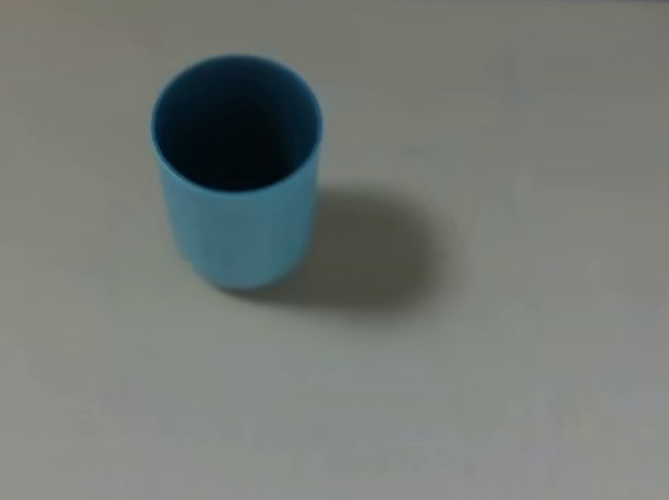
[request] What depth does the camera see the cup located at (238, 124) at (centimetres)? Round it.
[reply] approximately 51 cm
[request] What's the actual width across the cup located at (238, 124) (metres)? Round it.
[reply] approximately 0.06 m
